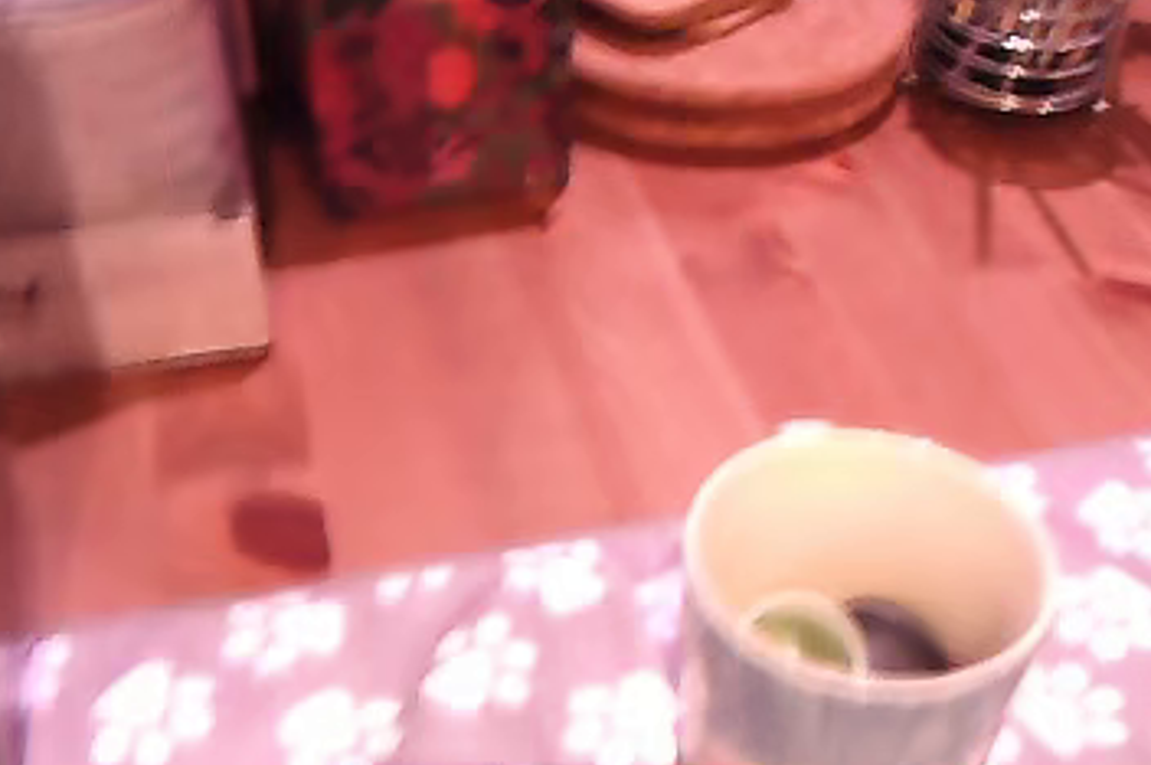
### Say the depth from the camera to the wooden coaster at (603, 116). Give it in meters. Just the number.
0.598

